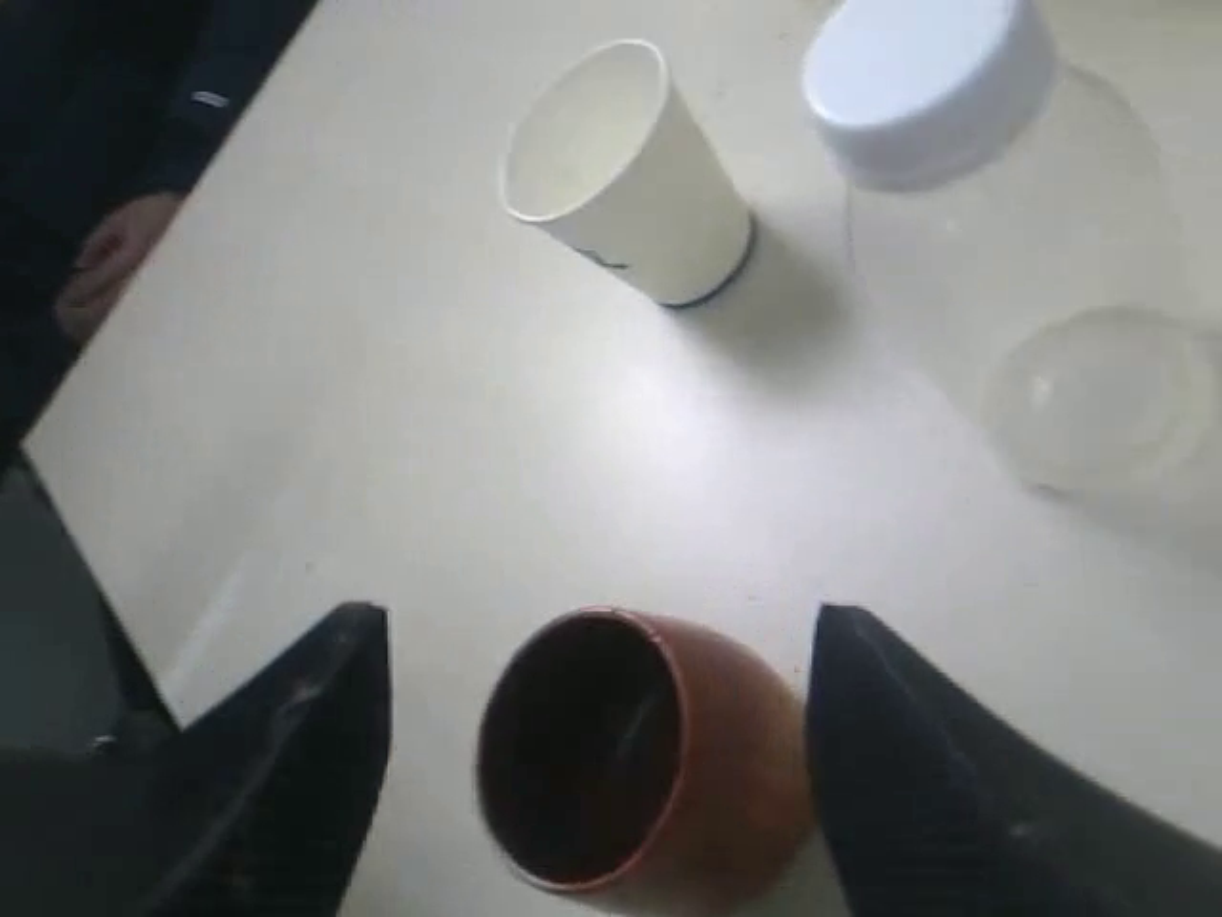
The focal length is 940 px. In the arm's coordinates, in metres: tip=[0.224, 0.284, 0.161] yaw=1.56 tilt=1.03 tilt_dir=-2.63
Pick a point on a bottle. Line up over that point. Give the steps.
Bottle: pixel (1012, 218)
Where the gripper would land: (1026, 793)
Gap right in the image ≈ 0.049 m
Gap up in the image ≈ 0.082 m
Image right, in the arm's axes = (cos(yaw), sin(yaw)) = (cos(1.56), sin(1.56)) = (0.011, 1.000)
Image up, in the arm's axes = (-sin(yaw), cos(yaw)) = (-1.000, 0.011)
Move = gap right * image right + gap up * image up = 0.049 * (0.011, 1.000) + 0.082 * (-1.000, 0.011) = (-0.081, 0.050) m
Target = tip + move = (0.224, 0.284) + (-0.081, 0.050) = (0.143, 0.334) m
Distance to move = sqrt((-0.081)^2 + 0.050^2) = 0.095 m
Lined up before moving (within 0.02 m)? 0.095 >= 0.02, so no
